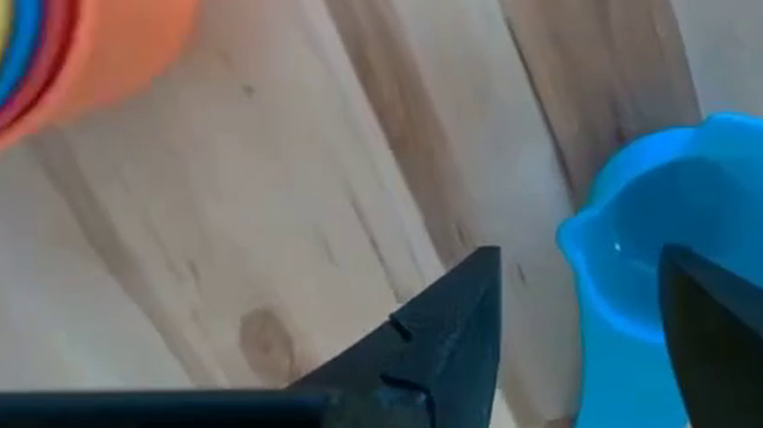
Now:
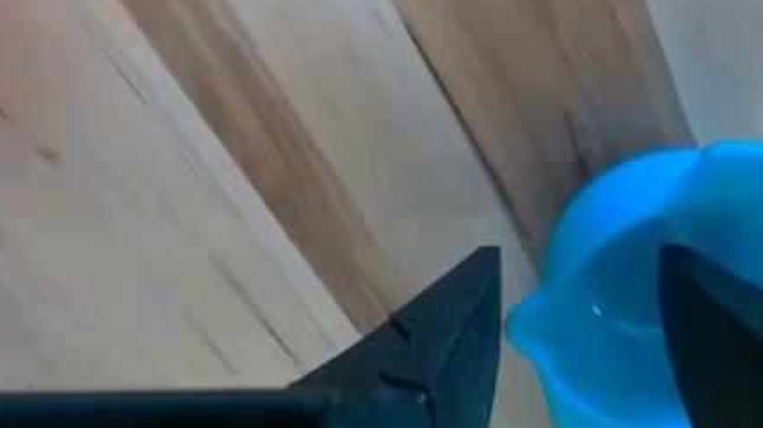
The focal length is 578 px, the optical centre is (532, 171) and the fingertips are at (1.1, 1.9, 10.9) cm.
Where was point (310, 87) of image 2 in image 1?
[434, 61]
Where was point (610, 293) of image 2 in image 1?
[631, 233]
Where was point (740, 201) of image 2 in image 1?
[732, 158]
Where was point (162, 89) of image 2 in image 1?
[331, 49]
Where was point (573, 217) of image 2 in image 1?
[607, 173]
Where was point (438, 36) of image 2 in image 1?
[527, 30]
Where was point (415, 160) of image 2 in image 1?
[499, 120]
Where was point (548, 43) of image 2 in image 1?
[604, 42]
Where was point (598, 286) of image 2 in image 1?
[621, 223]
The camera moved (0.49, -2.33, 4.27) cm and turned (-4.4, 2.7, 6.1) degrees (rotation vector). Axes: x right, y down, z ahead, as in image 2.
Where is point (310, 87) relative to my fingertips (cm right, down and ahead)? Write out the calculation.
Same point in image 1: (434, 61)
Lens distortion: small
With the camera's turn undone = (434, 61) rotated by (4.4, -2.7, -6.1) degrees = (390, 26)
Parallax in x = 390 - 310 = 80 px
Pixels from centre = 390 - 532 = -142 px
Depth = (focal length * move right - pixels from centre * move ahead) / parallax = (578 * 0.49 - (-142) * 4.27) / 80 = (283.22 - (-606.34)) / 80 = 889.56 / 80 = 11.1 cm
Right of the camera = (x - centre x) * depth / focal length = (310 - 532) * 11.1 / 578 = -4.3 cm
Down from the camera = (y - centre y) * depth / focal length = (87 - 171) * 11.1 / 578 = -1.6 cm
From the fingertips = (right, down, depth) - fingertips = (-4.3, -1.6, 11.1) - (1.1, 1.9, 10.9) = (-5.4, -3.5, 0.2) cm
Is that point where the fingertips would close? no
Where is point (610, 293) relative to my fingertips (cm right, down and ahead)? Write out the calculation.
Same point in image 1: (631, 233)
Lens distortion: small
With the camera's turn undone = (631, 233) rotated by (4.4, -2.7, -6.1) degrees = (606, 179)
Parallax in y = 179 - 293 = -114 px
Pixels from centre = 179 - 171 = 8 px
Depth = (focal length * move down - pixels from centre * move ahead) / parallax = (578 * (-2.33) - 8 * 4.27) / (-114) = (-1346.74 - 34.16) / (-114) = -1380.9 / (-114) = 12.1 cm
Right of the camera = (x - centre x) * depth / focal length = (610 - 532) * 12.1 / 578 = 1.6 cm
Down from the camera = (y - centre y) * depth / focal length = (293 - 171) * 12.1 / 578 = 2.6 cm
From the fingertips = (right, down, depth) - fingertips = (1.6, 2.6, 12.1) - (1.1, 1.9, 10.9) = (0.5, 0.7, 1.2) cm
Is that point where the fingertips would close? maybe
